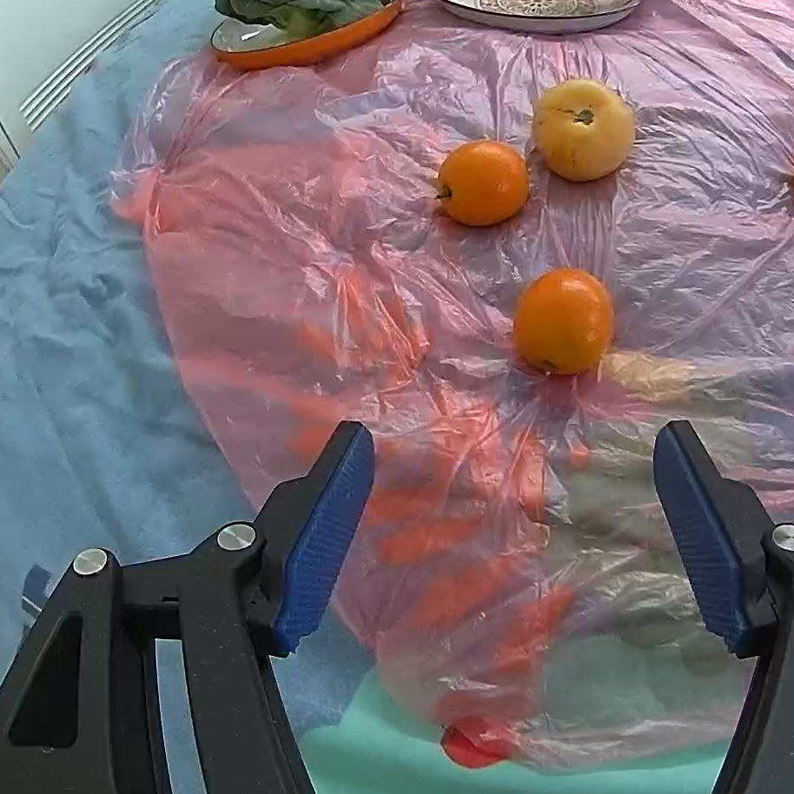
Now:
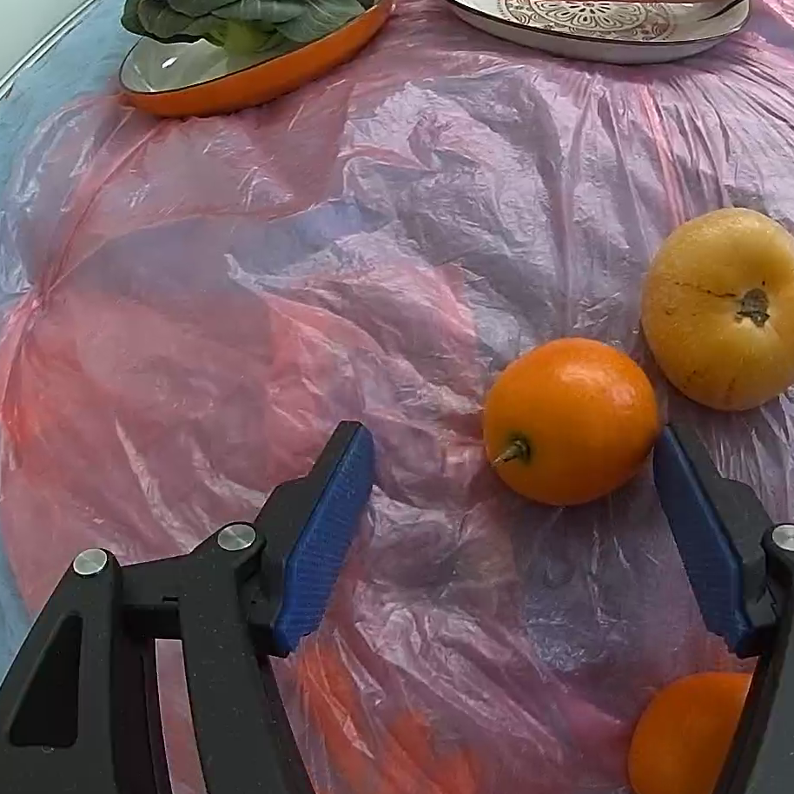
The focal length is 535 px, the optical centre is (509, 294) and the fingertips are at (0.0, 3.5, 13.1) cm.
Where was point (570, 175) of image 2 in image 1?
[503, 82]
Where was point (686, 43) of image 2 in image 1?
[593, 17]
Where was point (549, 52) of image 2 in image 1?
[501, 26]
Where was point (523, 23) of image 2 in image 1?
[491, 11]
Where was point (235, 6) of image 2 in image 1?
out of view
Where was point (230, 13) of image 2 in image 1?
[299, 4]
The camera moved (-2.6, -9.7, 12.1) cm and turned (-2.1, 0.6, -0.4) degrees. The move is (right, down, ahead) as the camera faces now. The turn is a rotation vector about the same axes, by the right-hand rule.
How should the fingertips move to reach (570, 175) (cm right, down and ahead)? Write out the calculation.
Same point in image 1: (503, 82)
Lens distortion: too large to triangulate
Depth by eye ≈ 17.7 cm
Right of the camera = (x - centre x) × depth / focal length = (570 - 509) × 17.7 / 535 = 2.0 cm
Down from the camera = (y - centre y) × depth / focal length = (175 - 294) × 17.7 / 535 = -3.9 cm
Offset = (right, down, depth) - fingertips = (2.0, -3.9, 17.7) - (0.0, 3.5, 13.1) = (2.0, -7.4, 4.6) cm
Would the fingertips close on that exact spot? no
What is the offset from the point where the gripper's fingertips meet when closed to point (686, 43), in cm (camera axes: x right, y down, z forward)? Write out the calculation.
Same point in image 1: (593, 17)
Lens distortion: too large to triangulate
Depth by eye ≈ 22.2 cm
Right of the camera ≈ 8.4 cm
Down from the camera ≈ -11.8 cm
Offset = (right, down, depth) - fingertips = (8.4, -11.8, 22.2) - (0.0, 3.5, 13.1) = (8.4, -15.3, 9.1) cm
Would the fingertips close on that exact spot? no
